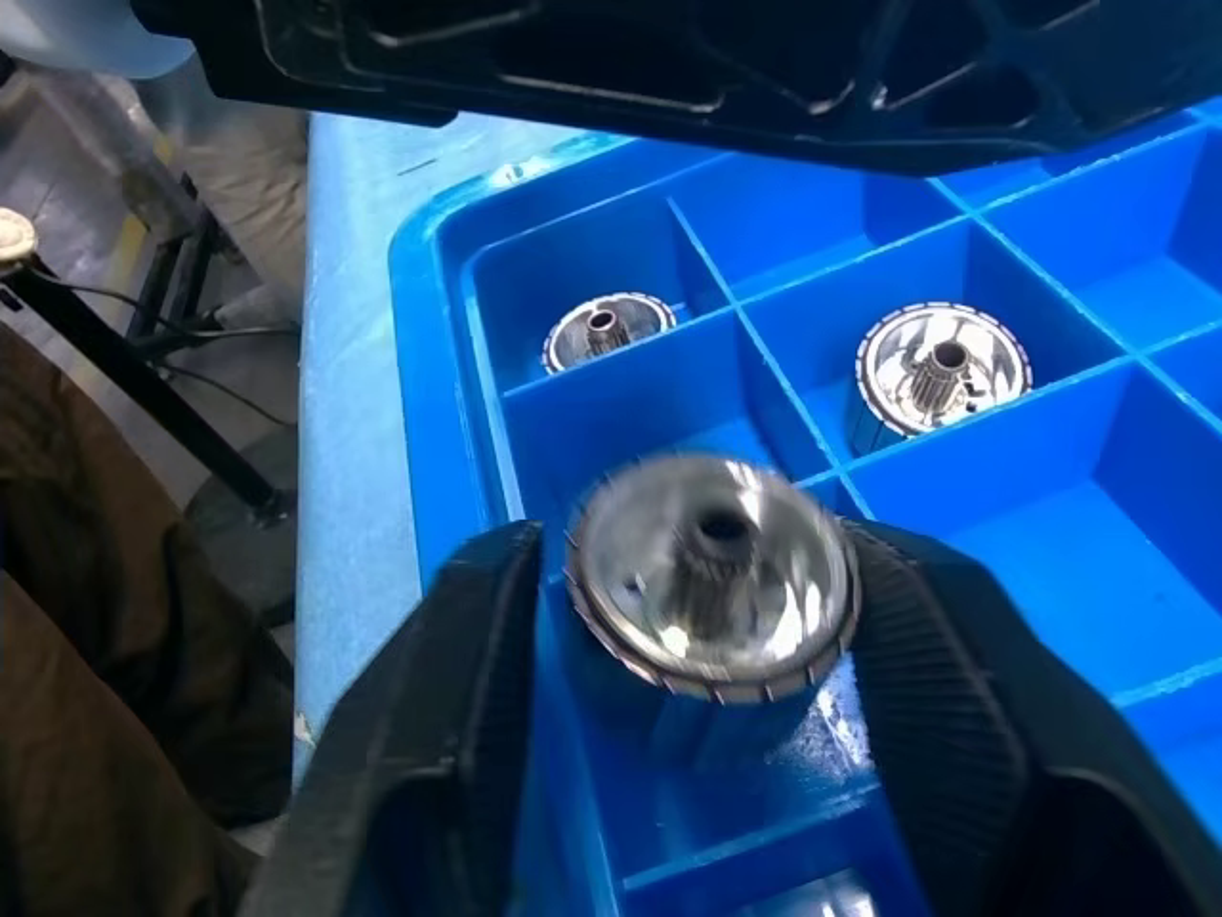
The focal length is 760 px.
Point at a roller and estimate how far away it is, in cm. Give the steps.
Location: (713, 579)
Opposite edges: (621, 730), (776, 475)
Span in pixels = √((776 - 621)² + (730 - 475)²) = 298 px
Physical span ≈ 3.8 cm
Distance from the camera = focal length · physical span / span in pixels = 760 · 3.8 / 298 = 9.7 cm
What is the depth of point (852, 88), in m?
0.063
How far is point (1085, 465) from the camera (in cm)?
14.2
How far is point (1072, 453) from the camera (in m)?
0.139
